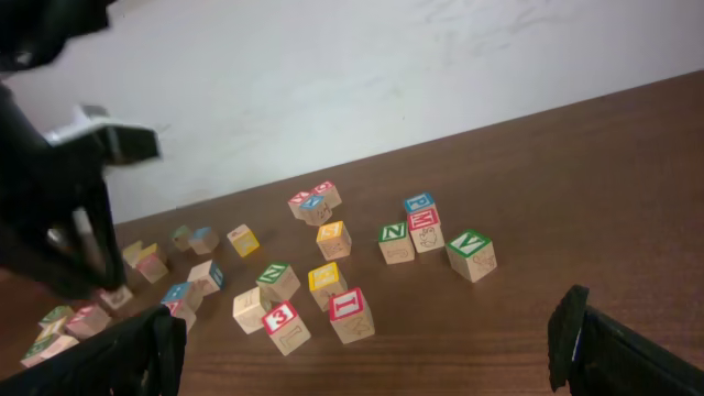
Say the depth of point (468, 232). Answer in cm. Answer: 32.7 centimeters
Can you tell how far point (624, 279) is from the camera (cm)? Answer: 26.7 centimeters
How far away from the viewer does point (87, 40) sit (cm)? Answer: 62.8 centimeters
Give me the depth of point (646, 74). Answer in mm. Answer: 499 millimeters
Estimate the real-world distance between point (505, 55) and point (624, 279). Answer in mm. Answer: 370 millimeters
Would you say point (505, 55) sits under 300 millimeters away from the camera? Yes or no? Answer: no
